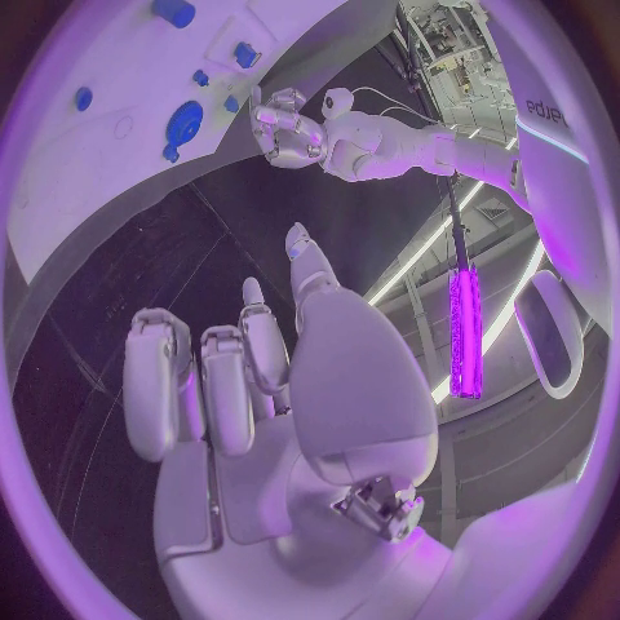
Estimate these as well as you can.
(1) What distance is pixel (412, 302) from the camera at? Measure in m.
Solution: 2.42 m
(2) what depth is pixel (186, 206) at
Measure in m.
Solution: 0.64 m
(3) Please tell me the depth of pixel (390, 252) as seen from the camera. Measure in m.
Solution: 1.30 m
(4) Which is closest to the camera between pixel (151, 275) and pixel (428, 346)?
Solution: Pixel (151, 275)
